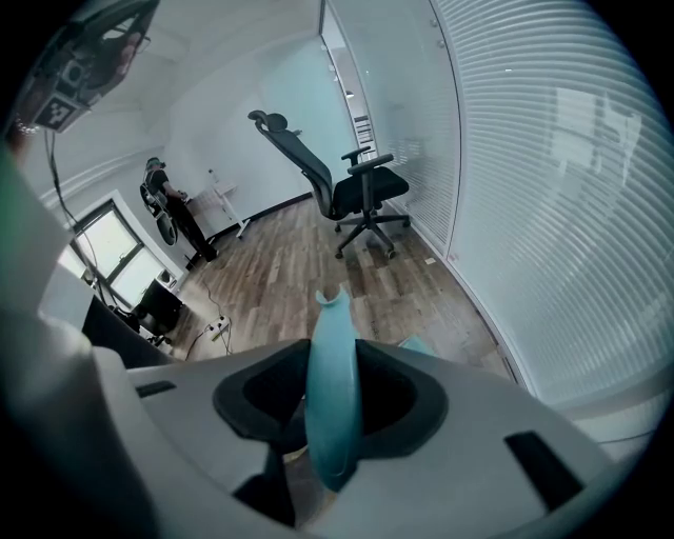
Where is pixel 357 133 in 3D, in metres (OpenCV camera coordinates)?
(0.305, -1.927, 1.908)

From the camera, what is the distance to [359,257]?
3.913 feet

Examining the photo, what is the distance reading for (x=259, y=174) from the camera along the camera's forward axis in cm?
217.4

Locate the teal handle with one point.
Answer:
(334, 385)

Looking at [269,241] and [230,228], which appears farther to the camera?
[230,228]

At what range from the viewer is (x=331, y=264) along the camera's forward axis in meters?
1.235

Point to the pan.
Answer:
[420,345]

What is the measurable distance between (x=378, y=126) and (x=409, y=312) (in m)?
1.488

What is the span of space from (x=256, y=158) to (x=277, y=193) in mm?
654

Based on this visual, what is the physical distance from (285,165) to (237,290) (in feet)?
6.467

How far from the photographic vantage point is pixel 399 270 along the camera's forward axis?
98.6 cm

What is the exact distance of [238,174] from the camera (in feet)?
6.869

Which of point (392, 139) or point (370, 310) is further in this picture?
point (392, 139)

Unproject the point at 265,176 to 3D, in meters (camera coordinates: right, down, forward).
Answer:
(-1.133, -1.422, 2.220)

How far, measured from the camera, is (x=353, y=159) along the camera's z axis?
44.67 inches

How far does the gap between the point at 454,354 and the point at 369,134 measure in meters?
2.988

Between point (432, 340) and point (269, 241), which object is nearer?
point (432, 340)

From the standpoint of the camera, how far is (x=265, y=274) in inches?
55.33

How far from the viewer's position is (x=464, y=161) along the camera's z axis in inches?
19.07
